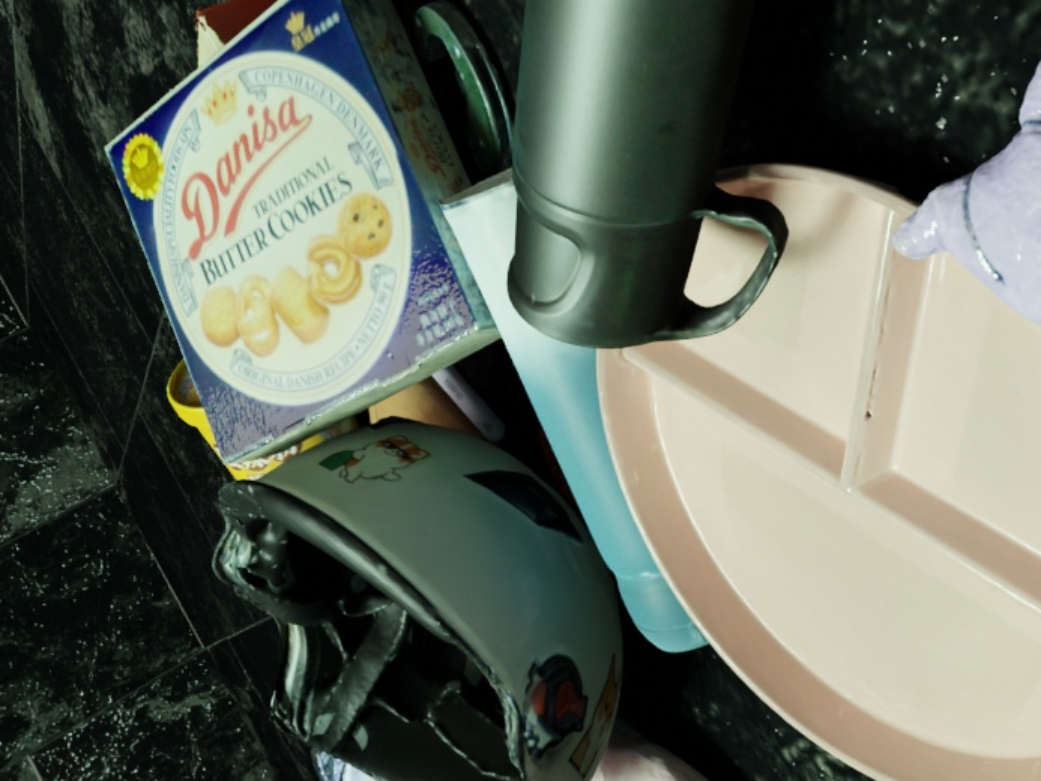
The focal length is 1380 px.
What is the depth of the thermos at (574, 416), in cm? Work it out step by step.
Edge pixels: (476, 187), (687, 651)
True span across the line of sight ≈ 21.6 cm
Apparent span = √((687 − 476)² + (651 − 187)²) = 510 px
Distance = focal length × true span ÷ apparent span = 1380 × 21.6 ÷ 510 = 58.4 cm
